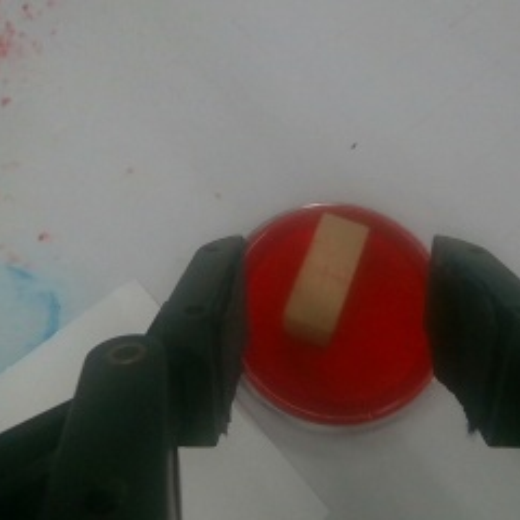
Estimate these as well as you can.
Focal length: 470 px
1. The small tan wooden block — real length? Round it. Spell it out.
four centimetres
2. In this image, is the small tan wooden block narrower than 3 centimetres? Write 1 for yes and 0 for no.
1
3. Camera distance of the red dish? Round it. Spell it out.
fifteen centimetres
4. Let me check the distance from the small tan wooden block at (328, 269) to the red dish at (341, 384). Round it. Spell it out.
four centimetres
